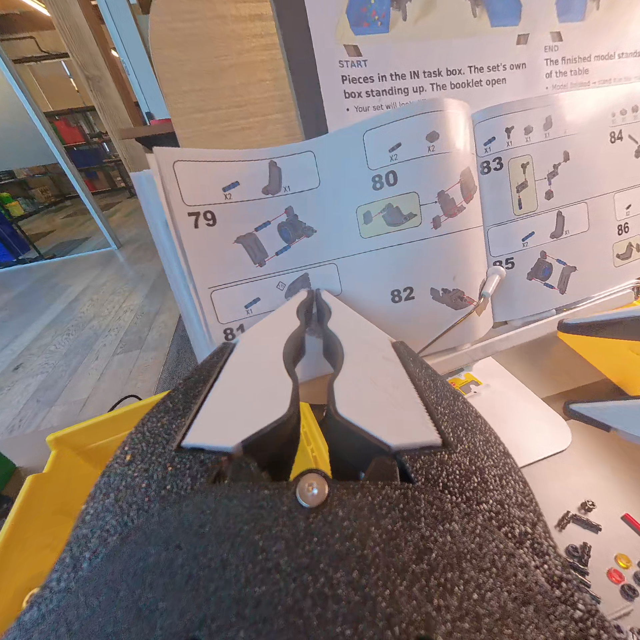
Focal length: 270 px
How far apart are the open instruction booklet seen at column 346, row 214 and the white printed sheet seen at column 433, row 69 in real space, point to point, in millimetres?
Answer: 97 millimetres
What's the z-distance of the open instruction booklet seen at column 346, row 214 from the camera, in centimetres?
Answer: 13.9 centimetres
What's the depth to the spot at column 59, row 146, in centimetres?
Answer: 264.9 centimetres
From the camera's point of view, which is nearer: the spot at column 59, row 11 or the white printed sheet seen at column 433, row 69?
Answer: The white printed sheet seen at column 433, row 69
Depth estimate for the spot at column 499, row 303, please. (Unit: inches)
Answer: 6.7 inches
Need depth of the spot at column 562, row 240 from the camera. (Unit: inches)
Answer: 6.8 inches
